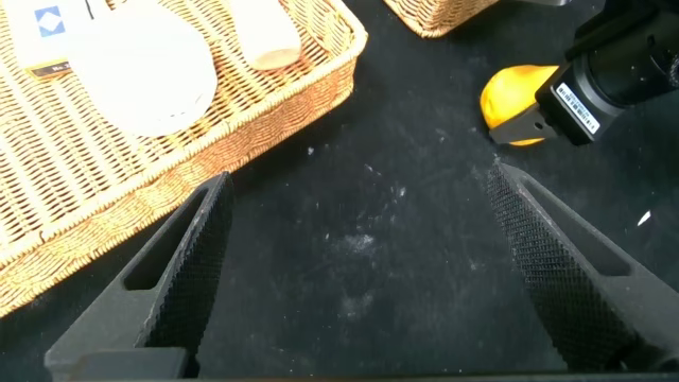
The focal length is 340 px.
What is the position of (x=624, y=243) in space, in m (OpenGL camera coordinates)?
(0.268, -0.049, -0.311)

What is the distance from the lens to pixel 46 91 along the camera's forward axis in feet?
0.988

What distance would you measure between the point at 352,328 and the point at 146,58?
0.910 ft

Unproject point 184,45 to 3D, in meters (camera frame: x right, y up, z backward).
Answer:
(-0.127, 0.123, -0.291)

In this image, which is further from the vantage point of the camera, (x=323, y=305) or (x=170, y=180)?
(x=323, y=305)

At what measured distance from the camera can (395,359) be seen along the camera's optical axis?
0.262 metres

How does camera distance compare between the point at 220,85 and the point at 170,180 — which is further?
the point at 220,85

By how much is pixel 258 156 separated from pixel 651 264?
1.206 feet

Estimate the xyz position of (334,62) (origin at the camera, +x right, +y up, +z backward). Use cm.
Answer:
(0.2, 10.0, -26.9)

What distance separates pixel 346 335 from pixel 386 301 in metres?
0.042

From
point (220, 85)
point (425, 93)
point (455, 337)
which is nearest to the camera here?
point (455, 337)

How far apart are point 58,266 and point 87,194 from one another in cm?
5.9

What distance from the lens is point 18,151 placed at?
0.923ft

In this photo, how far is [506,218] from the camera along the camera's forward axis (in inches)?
4.24

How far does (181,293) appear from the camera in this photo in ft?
0.265

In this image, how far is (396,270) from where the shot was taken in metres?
0.285

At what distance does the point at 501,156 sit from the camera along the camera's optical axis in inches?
13.02

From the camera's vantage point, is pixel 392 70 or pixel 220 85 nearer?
pixel 220 85

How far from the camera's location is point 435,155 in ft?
1.064

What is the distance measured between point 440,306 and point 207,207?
0.236 m

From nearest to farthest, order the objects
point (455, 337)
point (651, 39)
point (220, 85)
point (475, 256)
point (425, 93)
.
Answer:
point (651, 39) → point (455, 337) → point (475, 256) → point (220, 85) → point (425, 93)

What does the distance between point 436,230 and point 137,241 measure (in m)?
0.249

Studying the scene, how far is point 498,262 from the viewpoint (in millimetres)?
295
